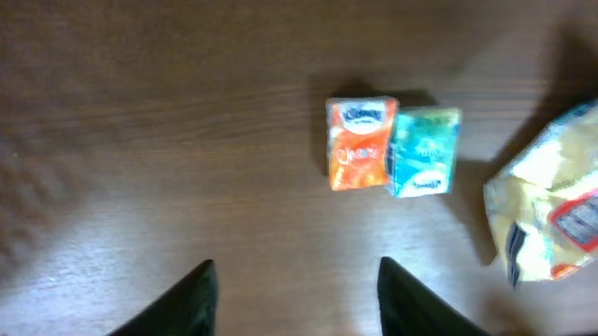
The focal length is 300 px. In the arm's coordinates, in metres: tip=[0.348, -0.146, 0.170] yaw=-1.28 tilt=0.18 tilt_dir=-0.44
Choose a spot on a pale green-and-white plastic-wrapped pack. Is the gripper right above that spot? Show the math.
Pale green-and-white plastic-wrapped pack: at (540, 194)
Spot straight below the gripper: (274, 142)
Error right in the image ≈ 0.253 m
Error up in the image ≈ -0.051 m
Image right, in the arm's axes = (cos(yaw), sin(yaw)) = (cos(-1.28), sin(-1.28)) = (0.287, -0.958)
Image up, in the arm's axes = (-sin(yaw), cos(yaw)) = (0.958, 0.287)
Move = error right × image right + error up × image up = 0.253 × (0.287, -0.958) + (-0.051) × (0.958, 0.287) = (0.024, -0.257) m
Goal = tip + move = (0.348, -0.146) + (0.024, -0.257) = (0.372, -0.403) m
Length of the move = √(0.024² + (-0.257)²) = 0.258 m
Lined up (within 0.02 m)? 0.258 ≥ 0.02, so no
